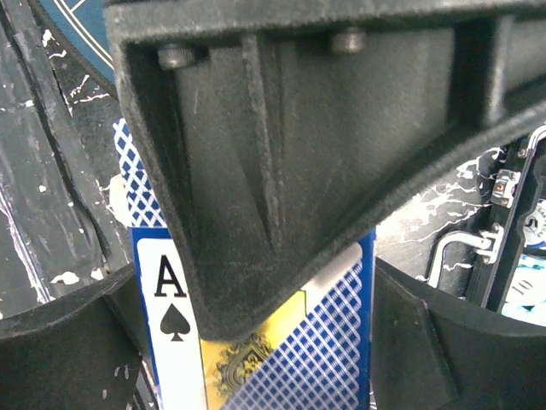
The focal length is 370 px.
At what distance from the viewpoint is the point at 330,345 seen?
100 millimetres

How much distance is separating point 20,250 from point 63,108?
14.6 cm

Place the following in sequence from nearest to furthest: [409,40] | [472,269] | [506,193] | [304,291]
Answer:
[409,40] → [304,291] → [506,193] → [472,269]

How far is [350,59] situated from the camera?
67 mm

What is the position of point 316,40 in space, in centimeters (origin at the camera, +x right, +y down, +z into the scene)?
(0.8, -2.9, 6.6)

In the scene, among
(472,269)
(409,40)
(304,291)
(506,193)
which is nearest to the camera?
(409,40)

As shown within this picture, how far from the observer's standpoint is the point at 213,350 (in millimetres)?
105

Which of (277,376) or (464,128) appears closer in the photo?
(464,128)

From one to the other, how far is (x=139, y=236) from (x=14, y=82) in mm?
317

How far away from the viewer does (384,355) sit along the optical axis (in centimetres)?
10.7

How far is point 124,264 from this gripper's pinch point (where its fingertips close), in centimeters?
24.8

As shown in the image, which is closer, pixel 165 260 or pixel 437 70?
pixel 437 70

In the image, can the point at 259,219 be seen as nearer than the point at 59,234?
Yes

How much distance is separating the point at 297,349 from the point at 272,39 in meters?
0.079

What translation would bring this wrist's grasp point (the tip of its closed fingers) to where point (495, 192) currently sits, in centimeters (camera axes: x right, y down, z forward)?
(18.9, -3.1, 15.9)

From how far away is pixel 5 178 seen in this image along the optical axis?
338mm

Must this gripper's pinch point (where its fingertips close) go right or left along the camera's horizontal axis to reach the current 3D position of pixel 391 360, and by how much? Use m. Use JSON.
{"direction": "right", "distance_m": 0.039}

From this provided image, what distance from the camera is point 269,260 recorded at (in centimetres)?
8.7

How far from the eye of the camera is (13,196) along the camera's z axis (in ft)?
1.121

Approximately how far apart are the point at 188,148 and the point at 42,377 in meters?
0.050

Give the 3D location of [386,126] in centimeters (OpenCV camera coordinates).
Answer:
(2.2, -1.5, 7.1)

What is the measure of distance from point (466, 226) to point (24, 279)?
42.3cm

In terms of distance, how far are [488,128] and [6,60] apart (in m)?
0.390

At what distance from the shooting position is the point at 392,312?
0.099 metres

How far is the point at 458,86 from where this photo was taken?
66 mm

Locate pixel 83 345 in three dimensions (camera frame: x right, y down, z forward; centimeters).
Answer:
(-4.0, 3.0, 7.7)

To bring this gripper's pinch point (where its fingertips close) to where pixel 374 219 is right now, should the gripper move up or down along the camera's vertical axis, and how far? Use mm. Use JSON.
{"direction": "up", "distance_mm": 18}
